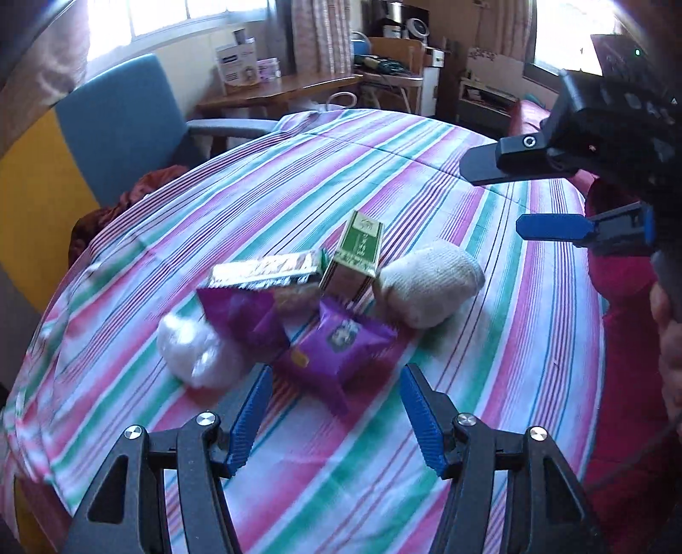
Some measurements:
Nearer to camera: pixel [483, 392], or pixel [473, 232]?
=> pixel [483, 392]
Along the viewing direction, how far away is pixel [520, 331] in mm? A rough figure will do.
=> 173 millimetres
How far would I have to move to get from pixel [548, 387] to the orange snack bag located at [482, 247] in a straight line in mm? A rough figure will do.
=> no orange snack bag visible
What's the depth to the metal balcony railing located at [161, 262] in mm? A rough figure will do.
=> no metal balcony railing in view
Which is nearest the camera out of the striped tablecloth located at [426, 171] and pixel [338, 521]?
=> pixel [338, 521]
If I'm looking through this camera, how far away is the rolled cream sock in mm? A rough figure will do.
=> 157 millimetres
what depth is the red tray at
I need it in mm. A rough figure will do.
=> can't see any red tray
